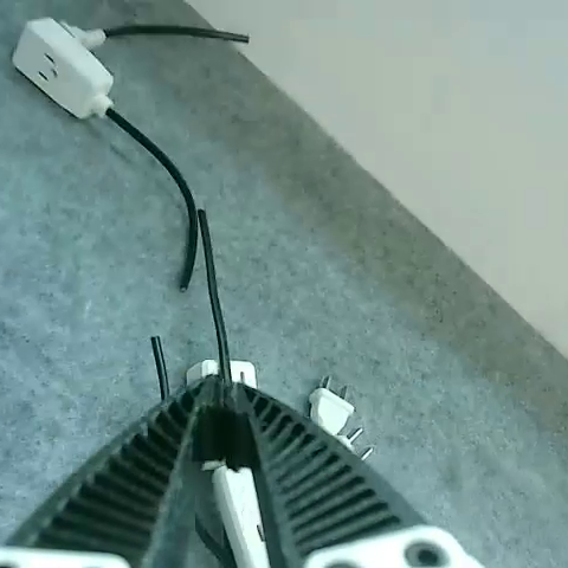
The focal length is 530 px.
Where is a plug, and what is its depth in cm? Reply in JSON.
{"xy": [50, 56], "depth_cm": 27.8}
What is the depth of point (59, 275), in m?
0.254
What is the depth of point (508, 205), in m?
0.412
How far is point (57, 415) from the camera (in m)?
0.227
